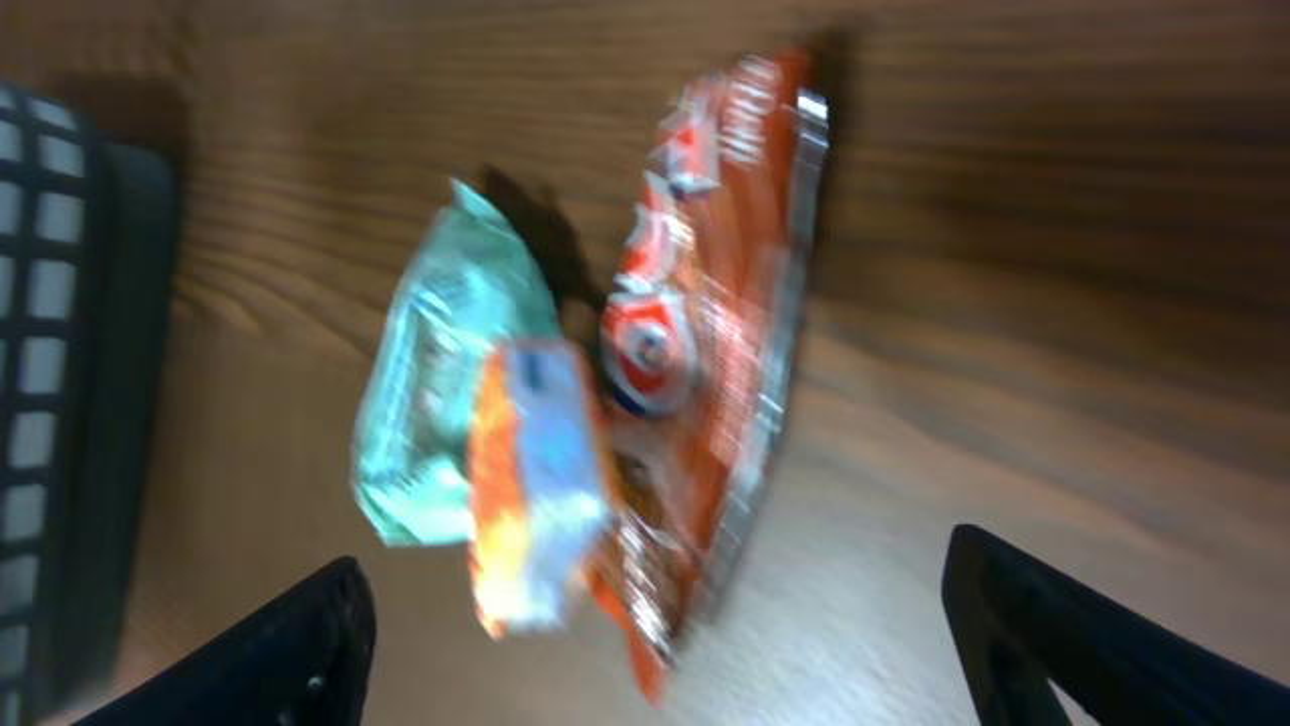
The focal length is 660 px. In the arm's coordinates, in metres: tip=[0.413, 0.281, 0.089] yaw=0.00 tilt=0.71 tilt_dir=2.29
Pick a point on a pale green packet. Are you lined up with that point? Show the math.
Pale green packet: at (472, 295)
Going straight down, the gripper lands at: (814, 517)
Offset right in the image: about -0.084 m
Offset up in the image: about 0.061 m
Image right, in the arm's axes = (cos(yaw), sin(yaw)) = (cos(0.00), sin(0.00)) = (1.000, 0.000)
Image up, in the arm's axes = (-sin(yaw), cos(yaw)) = (0.000, 1.000)
Move = offset right * image right + offset up * image up = -0.084 * (1.000, 0.000) + 0.061 * (0.000, 1.000) = (-0.084, 0.061) m
Target = tip + move = (0.413, 0.281) + (-0.084, 0.061) = (0.329, 0.342) m
Distance to move = sqrt((-0.084)^2 + 0.061^2) = 0.104 m
Lined up (within 0.02 m)? 0.104 >= 0.02, so no
